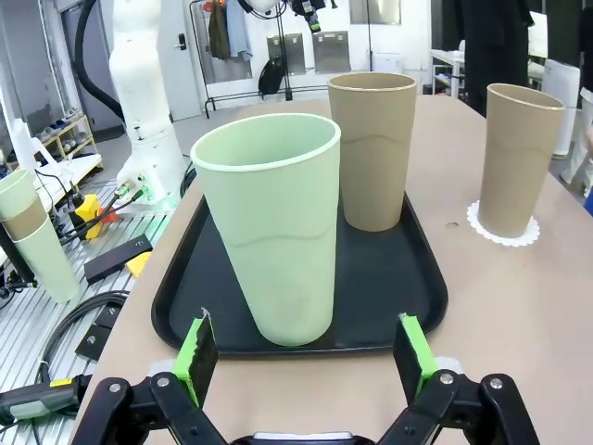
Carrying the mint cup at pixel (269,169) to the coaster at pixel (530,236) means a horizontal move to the right in the frame.
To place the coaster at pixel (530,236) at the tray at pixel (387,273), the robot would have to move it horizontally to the left in the image.
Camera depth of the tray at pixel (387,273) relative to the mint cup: farther.
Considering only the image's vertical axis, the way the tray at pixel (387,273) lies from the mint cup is down.
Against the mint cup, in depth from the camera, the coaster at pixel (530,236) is farther.
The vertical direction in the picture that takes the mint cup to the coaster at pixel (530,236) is down.
